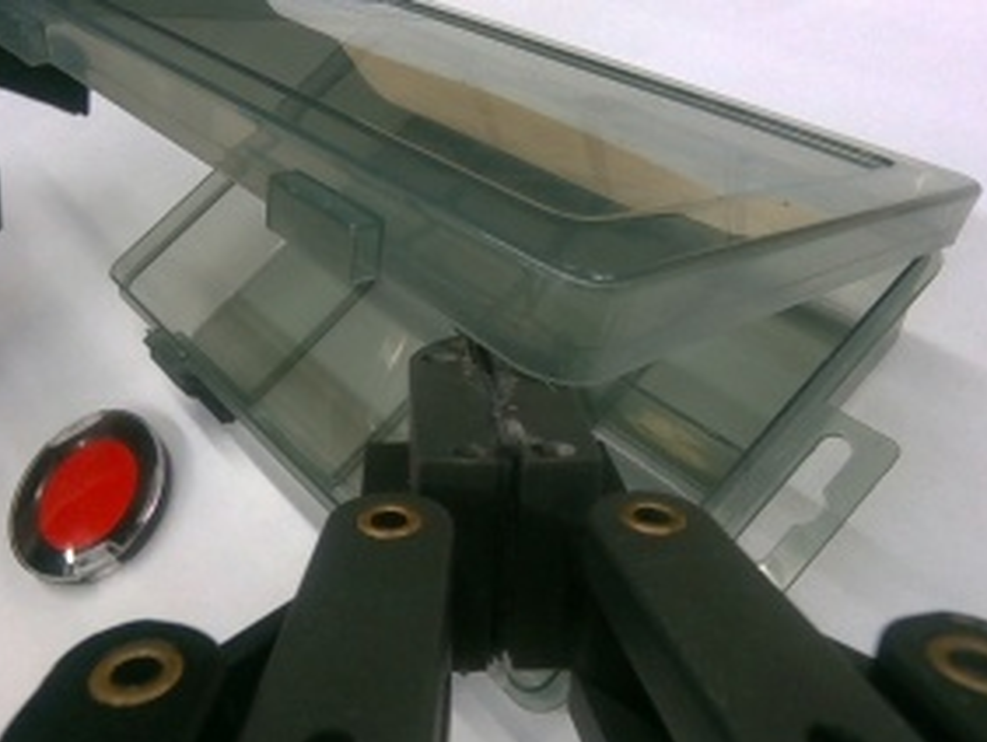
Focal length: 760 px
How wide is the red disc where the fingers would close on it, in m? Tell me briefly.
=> Looks like 0.040m.
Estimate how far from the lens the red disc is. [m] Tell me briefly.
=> The depth is 0.253m.
